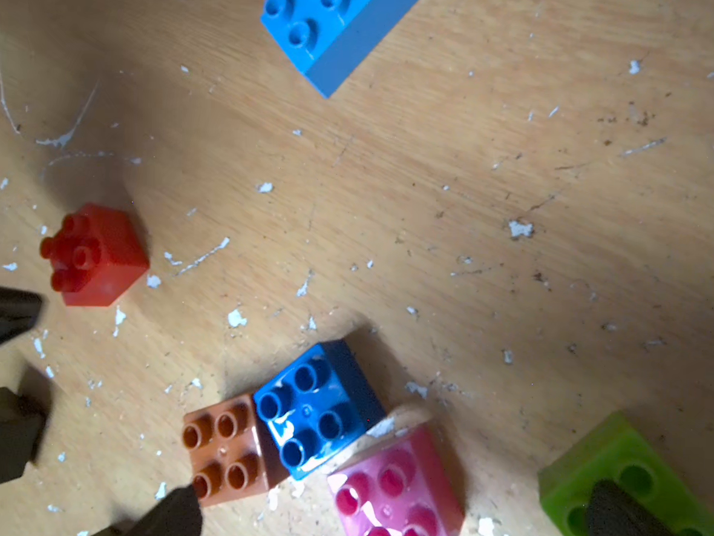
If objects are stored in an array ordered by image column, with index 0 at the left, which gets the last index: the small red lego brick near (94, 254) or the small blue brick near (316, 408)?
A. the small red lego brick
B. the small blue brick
B.
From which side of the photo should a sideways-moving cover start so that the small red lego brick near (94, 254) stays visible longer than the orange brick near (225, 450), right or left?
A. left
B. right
B.
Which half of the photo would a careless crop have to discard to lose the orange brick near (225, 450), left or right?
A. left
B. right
A.
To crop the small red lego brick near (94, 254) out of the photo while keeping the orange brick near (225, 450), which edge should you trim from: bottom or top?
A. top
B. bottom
A.
